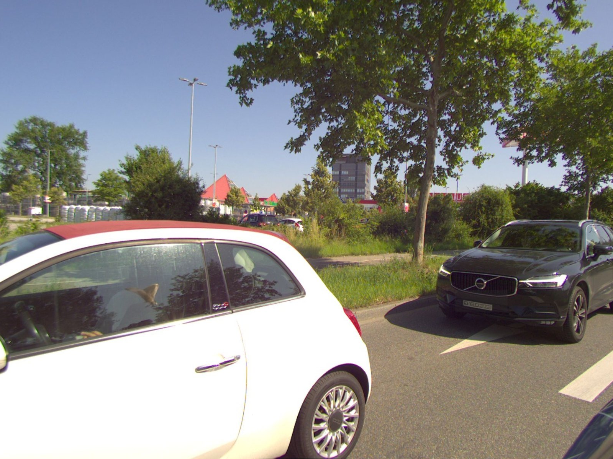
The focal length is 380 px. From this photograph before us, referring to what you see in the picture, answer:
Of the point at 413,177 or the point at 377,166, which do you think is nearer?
the point at 413,177

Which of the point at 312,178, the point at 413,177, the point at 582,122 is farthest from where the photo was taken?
the point at 312,178

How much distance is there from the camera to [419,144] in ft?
41.0

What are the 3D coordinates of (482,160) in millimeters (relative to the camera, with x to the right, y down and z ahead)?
(5638, -2130, 12204)

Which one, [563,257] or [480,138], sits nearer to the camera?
[563,257]

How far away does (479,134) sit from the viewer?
10623 mm

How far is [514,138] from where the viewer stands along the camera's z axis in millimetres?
20164

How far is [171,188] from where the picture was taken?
13880 mm

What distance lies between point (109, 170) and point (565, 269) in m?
62.1

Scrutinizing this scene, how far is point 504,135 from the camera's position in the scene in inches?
836

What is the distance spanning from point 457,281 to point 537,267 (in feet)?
3.42

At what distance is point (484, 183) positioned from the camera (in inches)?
1105

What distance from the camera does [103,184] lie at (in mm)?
56118

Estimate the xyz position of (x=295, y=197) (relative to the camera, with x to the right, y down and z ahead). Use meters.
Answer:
(-1.35, -3.88, 47.71)

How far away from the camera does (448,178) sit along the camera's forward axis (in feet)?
41.8

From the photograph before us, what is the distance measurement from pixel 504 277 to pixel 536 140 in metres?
16.3

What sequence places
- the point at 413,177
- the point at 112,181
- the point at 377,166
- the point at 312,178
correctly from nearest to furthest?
1. the point at 413,177
2. the point at 377,166
3. the point at 312,178
4. the point at 112,181

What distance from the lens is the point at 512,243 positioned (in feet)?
24.1

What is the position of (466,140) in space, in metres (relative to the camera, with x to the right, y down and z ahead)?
(4.61, -2.45, 10.94)

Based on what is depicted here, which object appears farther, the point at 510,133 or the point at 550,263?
the point at 510,133

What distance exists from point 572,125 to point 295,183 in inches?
1297

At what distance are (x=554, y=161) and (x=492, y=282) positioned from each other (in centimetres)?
2153

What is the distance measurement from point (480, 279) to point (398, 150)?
9.29m
